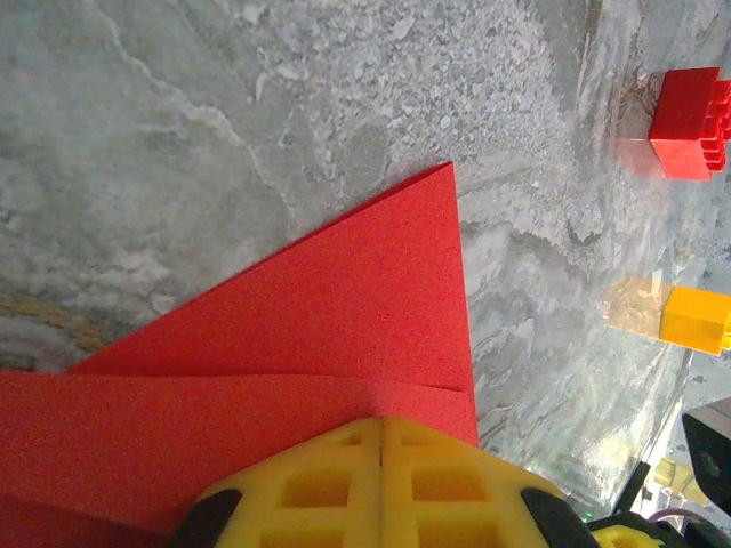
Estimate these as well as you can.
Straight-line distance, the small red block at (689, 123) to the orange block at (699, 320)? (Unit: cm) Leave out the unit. 18.6
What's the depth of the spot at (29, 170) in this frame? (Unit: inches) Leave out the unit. 1.7
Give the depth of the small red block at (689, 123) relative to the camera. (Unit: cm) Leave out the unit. 19.0
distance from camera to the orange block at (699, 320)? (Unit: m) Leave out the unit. 0.315
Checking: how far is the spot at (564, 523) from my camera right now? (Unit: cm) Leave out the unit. 5.5
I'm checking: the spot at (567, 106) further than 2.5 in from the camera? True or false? True
